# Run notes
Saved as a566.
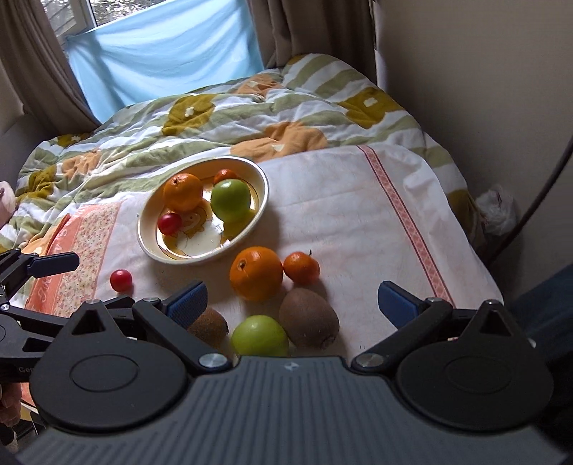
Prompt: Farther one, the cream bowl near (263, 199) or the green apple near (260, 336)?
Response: The cream bowl

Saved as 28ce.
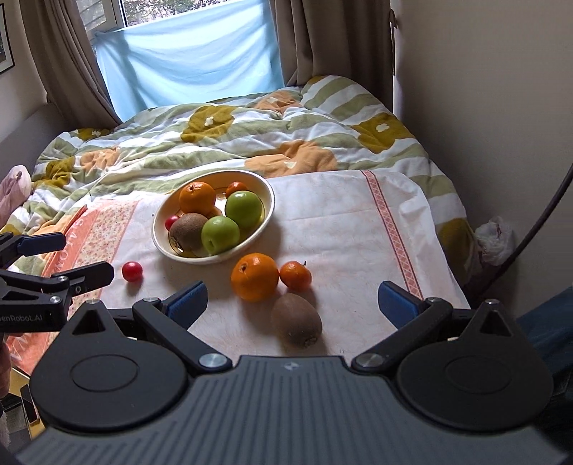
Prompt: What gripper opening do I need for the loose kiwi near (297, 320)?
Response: 1.9 inches

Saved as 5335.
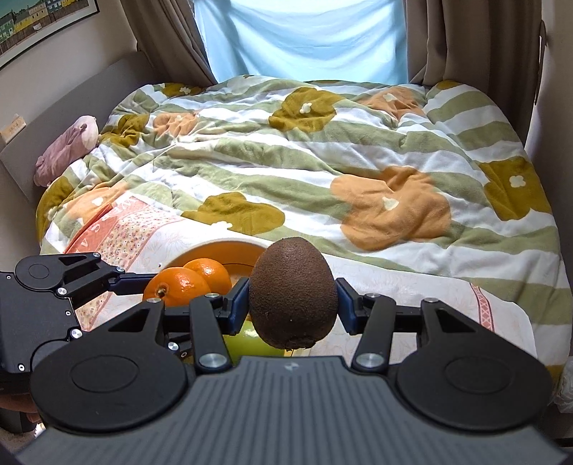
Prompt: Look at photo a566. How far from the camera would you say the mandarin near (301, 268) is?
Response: 10.7 inches

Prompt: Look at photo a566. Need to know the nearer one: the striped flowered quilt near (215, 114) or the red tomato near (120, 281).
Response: The red tomato

